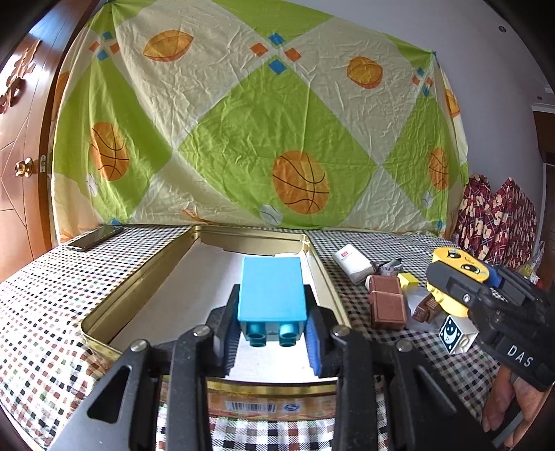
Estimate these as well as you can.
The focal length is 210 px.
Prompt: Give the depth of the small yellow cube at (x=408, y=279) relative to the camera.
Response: The small yellow cube at (x=408, y=279) lies at roughly 25.9 cm from the camera.

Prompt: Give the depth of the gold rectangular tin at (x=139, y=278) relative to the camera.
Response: The gold rectangular tin at (x=139, y=278) lies at roughly 18.3 cm from the camera.

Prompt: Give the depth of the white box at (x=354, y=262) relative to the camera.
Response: The white box at (x=354, y=262) lies at roughly 31.0 cm from the camera.

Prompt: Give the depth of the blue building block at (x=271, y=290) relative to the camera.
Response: The blue building block at (x=271, y=290) lies at roughly 9.8 cm from the camera.

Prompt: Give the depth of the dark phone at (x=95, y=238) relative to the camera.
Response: The dark phone at (x=95, y=238) lies at roughly 35.7 cm from the camera.

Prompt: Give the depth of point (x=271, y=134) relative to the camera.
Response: Point (x=271, y=134) lies at roughly 46.1 cm from the camera.

